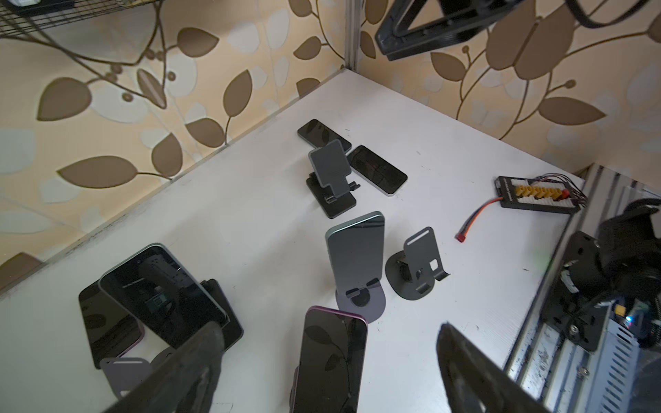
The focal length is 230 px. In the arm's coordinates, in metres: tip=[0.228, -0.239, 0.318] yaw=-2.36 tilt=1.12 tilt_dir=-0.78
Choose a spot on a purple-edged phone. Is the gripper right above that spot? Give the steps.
Purple-edged phone: pixel (327, 386)
Going straight down, the gripper lands at: (334, 370)
Error right in the image ≈ -0.008 m
Error up in the image ≈ -0.013 m
Image right, in the arm's axes = (cos(yaw), sin(yaw)) = (cos(-2.36), sin(-2.36)) = (-0.710, -0.704)
Image up, in the arm's axes = (-sin(yaw), cos(yaw)) = (0.704, -0.710)
Move = error right × image right + error up × image up = -0.008 × (-0.710, -0.704) + (-0.013) × (0.704, -0.710) = (-0.003, 0.015) m
Target = tip + move = (0.228, -0.239) + (-0.003, 0.015) = (0.225, -0.224) m
Distance to move = √((-0.003)² + 0.015²) = 0.015 m
Lined up (within 0.02 m)? 0.015 < 0.02, so yes
